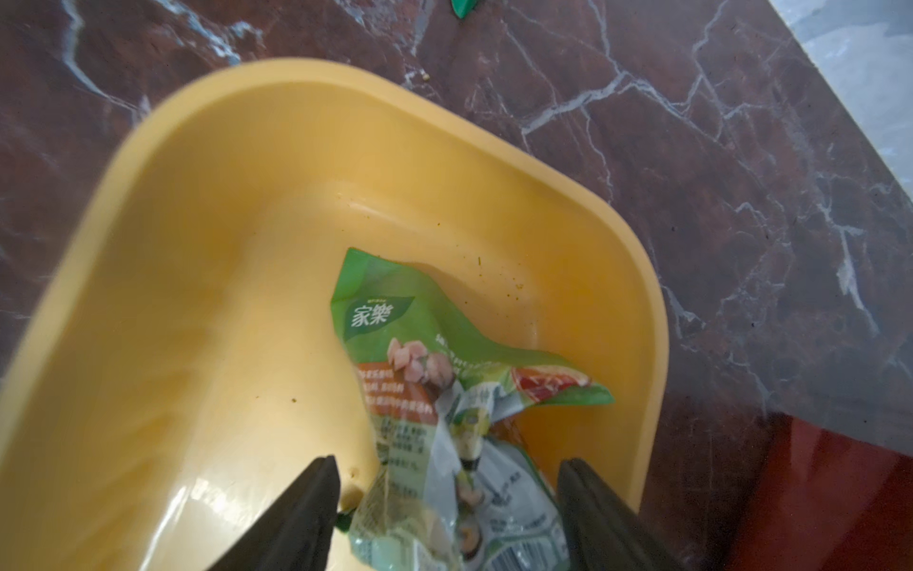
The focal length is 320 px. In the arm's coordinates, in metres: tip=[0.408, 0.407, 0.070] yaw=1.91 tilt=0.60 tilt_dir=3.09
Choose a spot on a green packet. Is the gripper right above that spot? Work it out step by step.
Green packet: at (458, 506)
Spot straight below the gripper: (448, 470)
Gap right in the picture ~ 0.001 m
Gap up in the picture ~ -0.007 m
Picture right, in the arm's axes = (cos(yaw), sin(yaw)) = (cos(1.91), sin(1.91)) = (-0.333, 0.943)
Picture up, in the arm's axes = (-sin(yaw), cos(yaw)) = (-0.943, -0.333)
Move = gap right * picture right + gap up * picture up = 0.001 * (-0.333, 0.943) + (-0.007) * (-0.943, -0.333) = (0.006, 0.003) m
Goal = tip + move = (0.408, 0.407) + (0.006, 0.003) = (0.414, 0.410) m
Length of the move = sqrt(0.006**2 + 0.003**2) = 0.007 m
Lined up (within 0.02 m)? 0.007 < 0.02, so yes
